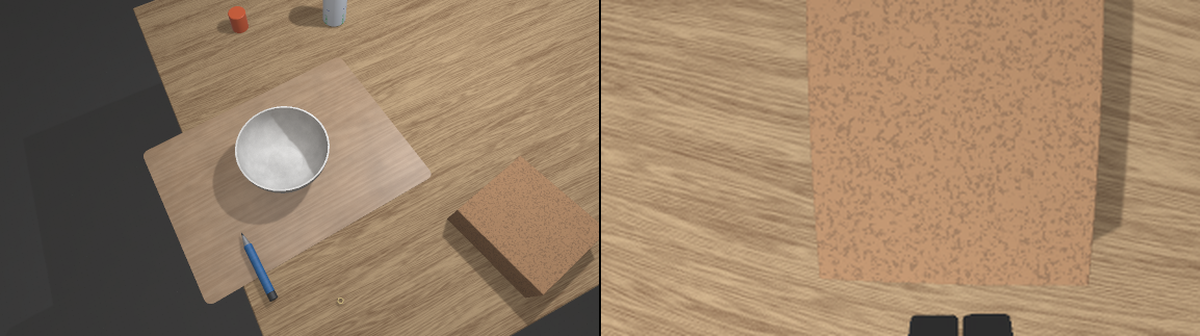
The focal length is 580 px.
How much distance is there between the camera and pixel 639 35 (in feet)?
1.222

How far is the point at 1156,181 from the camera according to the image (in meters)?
0.347

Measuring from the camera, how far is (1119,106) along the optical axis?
13.33 inches

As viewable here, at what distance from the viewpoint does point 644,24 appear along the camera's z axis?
370mm

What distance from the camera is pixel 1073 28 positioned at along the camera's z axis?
0.281 meters

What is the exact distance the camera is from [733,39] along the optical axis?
363 mm

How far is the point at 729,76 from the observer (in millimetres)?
370

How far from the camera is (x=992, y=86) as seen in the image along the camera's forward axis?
294mm
